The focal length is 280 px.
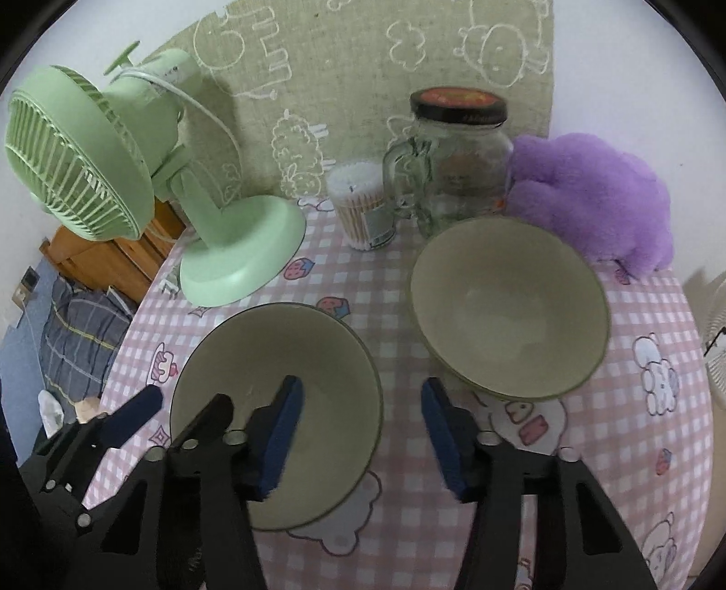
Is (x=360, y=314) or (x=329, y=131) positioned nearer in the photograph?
(x=360, y=314)

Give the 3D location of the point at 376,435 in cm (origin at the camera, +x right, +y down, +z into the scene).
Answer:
(0.6, 5.9, 10.8)

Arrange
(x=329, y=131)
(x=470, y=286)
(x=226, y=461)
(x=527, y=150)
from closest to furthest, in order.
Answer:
(x=226, y=461) < (x=470, y=286) < (x=527, y=150) < (x=329, y=131)

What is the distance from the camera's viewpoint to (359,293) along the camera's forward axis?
0.243 meters

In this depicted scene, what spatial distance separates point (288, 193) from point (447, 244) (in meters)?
0.263

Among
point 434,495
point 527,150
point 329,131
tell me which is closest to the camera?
point 434,495

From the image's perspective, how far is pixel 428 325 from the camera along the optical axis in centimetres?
14.1

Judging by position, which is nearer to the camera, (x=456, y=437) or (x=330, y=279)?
(x=456, y=437)

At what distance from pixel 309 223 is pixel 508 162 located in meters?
0.221

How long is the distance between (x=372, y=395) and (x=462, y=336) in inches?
3.14

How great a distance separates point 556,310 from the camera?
0.155m

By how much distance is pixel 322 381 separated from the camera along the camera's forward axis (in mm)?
154

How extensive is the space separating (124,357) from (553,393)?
41.8cm

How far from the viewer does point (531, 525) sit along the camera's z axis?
4.35 inches

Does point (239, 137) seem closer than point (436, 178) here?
No

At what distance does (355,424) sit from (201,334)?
0.674 ft

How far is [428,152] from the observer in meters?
0.182

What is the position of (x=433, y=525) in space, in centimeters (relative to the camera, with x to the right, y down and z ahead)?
(4.5, 14.2, 12.8)

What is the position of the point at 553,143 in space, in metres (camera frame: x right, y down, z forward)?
(0.187, -0.153, 0.201)

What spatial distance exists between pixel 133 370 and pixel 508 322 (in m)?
0.380

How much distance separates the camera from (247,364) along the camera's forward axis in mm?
163

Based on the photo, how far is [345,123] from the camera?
0.875 feet

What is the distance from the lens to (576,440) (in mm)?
136
